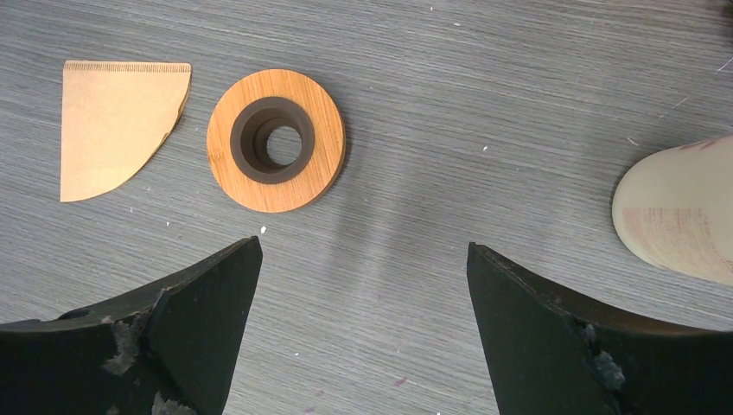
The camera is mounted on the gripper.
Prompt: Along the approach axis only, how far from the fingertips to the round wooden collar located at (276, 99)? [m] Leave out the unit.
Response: 0.139

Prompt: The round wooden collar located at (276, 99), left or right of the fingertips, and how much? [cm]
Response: left 6.1

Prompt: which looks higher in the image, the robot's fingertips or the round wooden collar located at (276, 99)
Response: the round wooden collar located at (276, 99)

